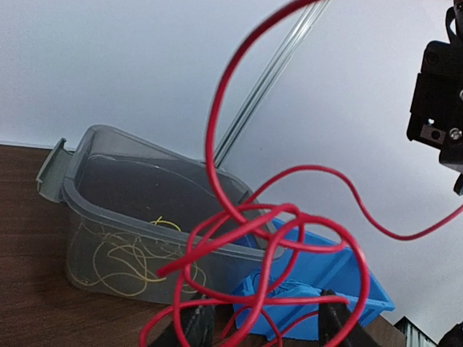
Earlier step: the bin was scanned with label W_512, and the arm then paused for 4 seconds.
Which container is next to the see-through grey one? A blue bin is next to the see-through grey container.
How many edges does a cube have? Twelve edges
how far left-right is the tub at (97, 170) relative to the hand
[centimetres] 21.7 to the left
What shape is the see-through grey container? Rectangular with rounded corners
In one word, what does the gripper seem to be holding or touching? Cable
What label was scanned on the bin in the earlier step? W_512
